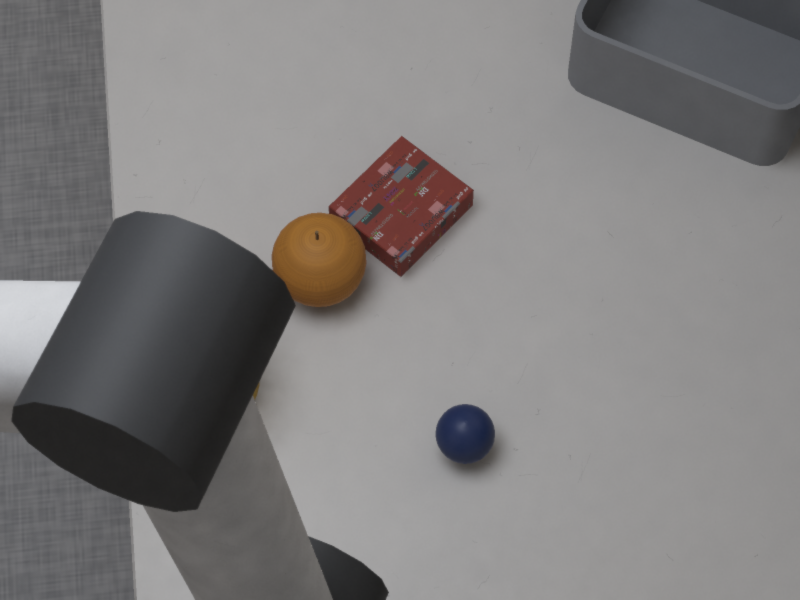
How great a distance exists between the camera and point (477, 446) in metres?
1.431

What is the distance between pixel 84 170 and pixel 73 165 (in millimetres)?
16

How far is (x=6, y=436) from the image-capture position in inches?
90.29

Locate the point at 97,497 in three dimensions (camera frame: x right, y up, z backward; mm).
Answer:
(-338, -221, -2260)

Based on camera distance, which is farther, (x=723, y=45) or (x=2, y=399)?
(x=723, y=45)

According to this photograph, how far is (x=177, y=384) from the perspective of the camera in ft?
2.808

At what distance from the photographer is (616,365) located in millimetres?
1497

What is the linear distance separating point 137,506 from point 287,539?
427 millimetres

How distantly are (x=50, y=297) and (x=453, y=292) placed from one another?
0.646m

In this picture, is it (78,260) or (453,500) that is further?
(78,260)

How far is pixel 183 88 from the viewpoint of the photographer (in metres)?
1.608

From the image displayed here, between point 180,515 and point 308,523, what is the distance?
18.95 inches

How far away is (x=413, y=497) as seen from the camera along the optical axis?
145.0cm

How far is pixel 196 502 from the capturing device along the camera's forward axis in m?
0.885

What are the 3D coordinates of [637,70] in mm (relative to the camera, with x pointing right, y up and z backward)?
(181, 175, -1541)

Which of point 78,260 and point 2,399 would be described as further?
point 78,260

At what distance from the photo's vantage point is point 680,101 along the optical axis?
5.082 ft
